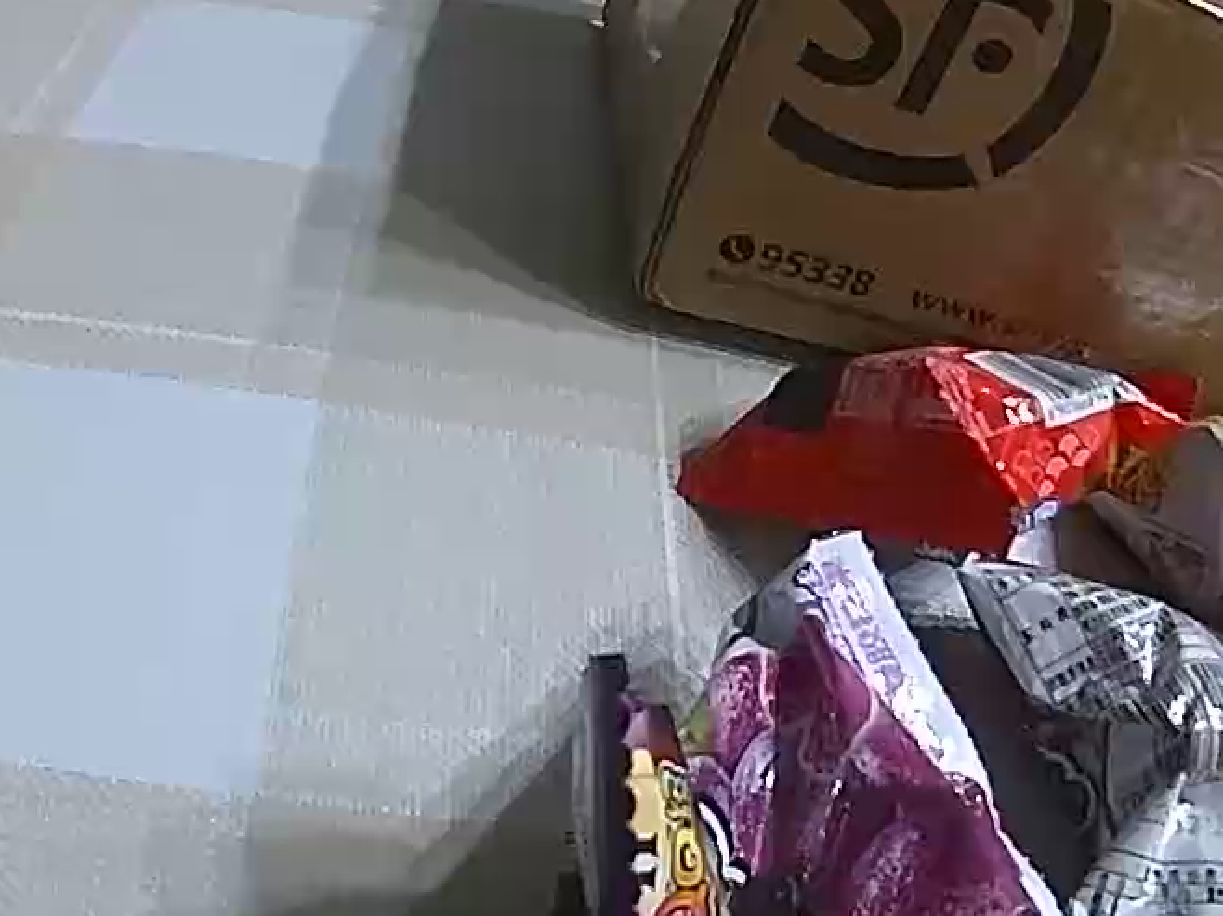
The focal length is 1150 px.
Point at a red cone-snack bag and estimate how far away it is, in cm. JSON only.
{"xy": [917, 443], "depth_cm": 17.8}
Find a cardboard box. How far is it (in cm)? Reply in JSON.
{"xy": [939, 75], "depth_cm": 18.0}
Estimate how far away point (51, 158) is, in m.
0.205
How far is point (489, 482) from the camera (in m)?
0.190
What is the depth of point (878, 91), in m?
0.183
